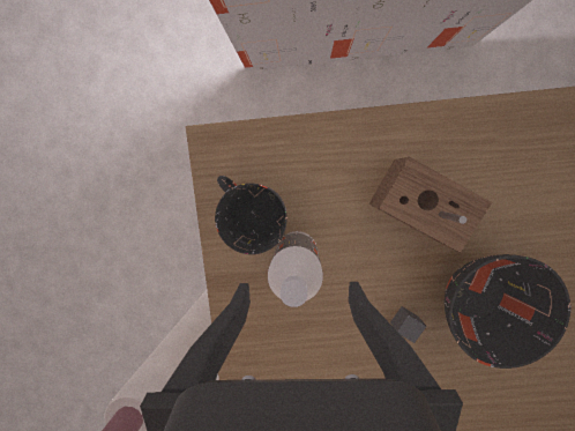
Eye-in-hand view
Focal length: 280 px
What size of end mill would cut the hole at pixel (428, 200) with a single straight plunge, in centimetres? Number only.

2.9

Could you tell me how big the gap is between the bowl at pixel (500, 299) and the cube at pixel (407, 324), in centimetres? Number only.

3.3

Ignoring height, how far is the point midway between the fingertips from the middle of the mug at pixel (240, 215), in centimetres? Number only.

6.9

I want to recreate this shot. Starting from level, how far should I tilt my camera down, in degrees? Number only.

82

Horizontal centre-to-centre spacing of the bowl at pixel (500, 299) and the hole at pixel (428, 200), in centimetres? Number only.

19.0

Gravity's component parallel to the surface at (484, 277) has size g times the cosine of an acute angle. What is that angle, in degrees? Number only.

90

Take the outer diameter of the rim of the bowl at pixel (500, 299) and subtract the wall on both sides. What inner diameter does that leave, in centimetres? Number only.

15.7

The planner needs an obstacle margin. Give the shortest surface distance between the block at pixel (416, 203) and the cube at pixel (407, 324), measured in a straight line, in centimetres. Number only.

12.3

